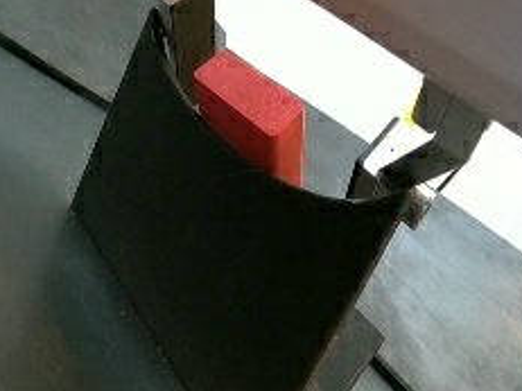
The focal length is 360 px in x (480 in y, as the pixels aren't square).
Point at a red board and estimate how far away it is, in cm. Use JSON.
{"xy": [256, 114], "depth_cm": 11.1}
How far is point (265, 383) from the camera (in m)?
0.10
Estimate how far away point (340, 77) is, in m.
0.57
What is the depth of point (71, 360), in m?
0.09
